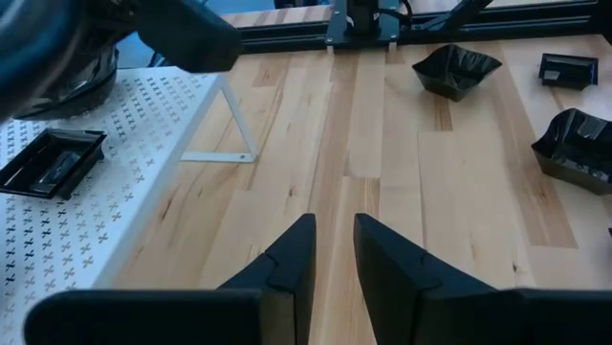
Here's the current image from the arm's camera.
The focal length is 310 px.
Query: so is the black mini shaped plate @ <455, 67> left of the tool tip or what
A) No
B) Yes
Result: A
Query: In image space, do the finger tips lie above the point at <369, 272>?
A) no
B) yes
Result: B
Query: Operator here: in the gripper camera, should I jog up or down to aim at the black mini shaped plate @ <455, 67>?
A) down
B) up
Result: B
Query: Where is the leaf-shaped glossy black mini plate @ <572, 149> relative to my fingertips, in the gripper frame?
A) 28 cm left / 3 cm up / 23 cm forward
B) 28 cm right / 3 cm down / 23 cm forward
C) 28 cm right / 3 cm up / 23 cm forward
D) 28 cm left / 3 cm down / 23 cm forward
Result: B
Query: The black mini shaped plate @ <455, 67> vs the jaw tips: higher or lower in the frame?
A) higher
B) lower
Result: A
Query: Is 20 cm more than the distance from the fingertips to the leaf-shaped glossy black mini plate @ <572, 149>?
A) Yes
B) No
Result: B
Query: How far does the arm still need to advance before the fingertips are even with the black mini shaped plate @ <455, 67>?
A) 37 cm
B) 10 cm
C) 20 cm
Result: A
